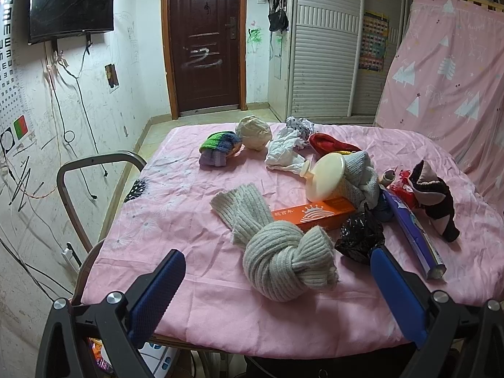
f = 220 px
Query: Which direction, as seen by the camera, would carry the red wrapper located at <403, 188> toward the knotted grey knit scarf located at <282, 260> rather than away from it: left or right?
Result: left
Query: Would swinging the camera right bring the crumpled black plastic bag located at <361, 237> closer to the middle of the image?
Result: yes
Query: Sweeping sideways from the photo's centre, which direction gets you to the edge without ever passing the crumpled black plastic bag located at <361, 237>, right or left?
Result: left
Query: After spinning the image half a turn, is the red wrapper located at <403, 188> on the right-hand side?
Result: no
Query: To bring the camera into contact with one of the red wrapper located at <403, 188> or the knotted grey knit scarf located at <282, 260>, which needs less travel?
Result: the knotted grey knit scarf
